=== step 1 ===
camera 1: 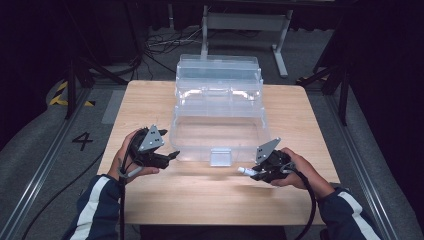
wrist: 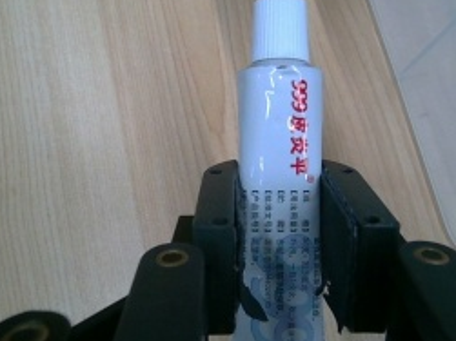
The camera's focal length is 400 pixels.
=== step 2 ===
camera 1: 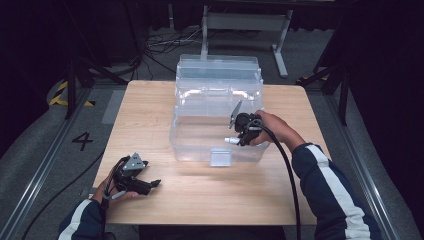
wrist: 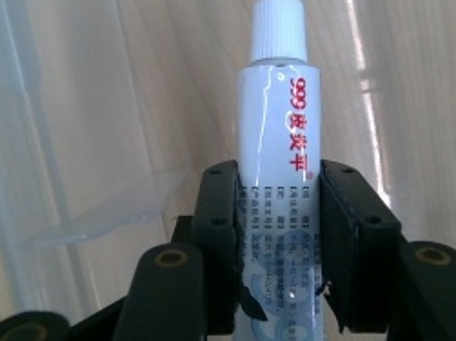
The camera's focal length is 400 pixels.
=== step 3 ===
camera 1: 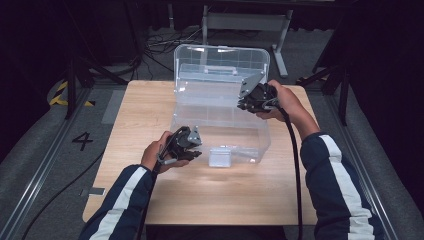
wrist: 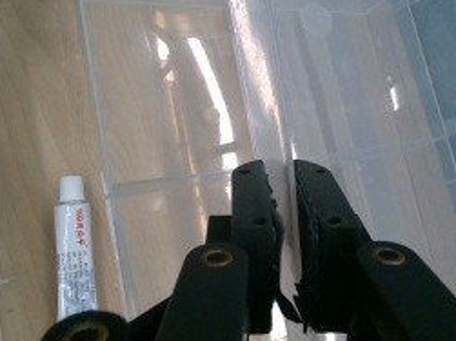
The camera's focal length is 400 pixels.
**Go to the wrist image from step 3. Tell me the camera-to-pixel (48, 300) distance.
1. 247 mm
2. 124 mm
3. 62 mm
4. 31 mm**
1. 247 mm

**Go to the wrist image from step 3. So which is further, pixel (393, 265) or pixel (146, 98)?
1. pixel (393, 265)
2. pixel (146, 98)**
2. pixel (146, 98)

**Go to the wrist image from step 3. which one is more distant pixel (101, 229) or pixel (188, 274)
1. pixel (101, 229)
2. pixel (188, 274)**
1. pixel (101, 229)

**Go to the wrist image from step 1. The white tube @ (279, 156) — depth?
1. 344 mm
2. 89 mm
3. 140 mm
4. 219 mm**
2. 89 mm

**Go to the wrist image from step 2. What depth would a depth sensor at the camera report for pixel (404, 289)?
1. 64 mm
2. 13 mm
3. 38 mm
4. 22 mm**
1. 64 mm

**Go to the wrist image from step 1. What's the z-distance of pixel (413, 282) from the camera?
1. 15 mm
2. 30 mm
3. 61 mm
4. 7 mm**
3. 61 mm

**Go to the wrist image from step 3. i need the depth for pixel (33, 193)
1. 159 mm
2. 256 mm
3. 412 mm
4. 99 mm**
2. 256 mm

